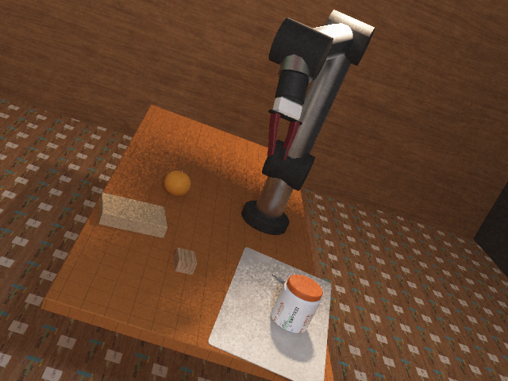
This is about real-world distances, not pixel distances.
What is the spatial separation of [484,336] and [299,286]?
2.351m

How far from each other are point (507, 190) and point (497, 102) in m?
0.678

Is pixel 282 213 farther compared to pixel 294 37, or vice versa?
pixel 282 213

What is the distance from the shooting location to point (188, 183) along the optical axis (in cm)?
175.8

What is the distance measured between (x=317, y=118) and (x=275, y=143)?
0.314 m

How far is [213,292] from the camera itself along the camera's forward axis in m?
1.413

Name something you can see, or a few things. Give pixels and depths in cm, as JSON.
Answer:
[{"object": "box", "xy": [132, 215], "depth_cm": 151.5}, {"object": "jar", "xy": [297, 304], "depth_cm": 134.9}]

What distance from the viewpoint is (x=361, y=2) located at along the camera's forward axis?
12.439 ft

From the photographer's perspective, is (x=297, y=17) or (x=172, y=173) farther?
(x=297, y=17)

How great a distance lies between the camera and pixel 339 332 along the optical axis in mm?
2820

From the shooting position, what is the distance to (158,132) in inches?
85.69

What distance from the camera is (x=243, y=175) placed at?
2.115m

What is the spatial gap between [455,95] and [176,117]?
2433 mm

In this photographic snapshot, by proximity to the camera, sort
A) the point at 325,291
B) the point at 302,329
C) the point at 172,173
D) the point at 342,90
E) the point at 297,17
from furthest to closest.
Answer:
the point at 342,90 > the point at 297,17 > the point at 172,173 > the point at 325,291 > the point at 302,329

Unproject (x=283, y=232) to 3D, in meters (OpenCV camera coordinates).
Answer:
(0.087, 0.124, 1.820)

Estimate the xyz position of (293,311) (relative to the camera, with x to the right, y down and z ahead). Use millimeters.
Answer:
(85, 263, 1356)

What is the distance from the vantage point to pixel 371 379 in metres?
2.593

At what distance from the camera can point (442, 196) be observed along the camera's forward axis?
450.3 cm
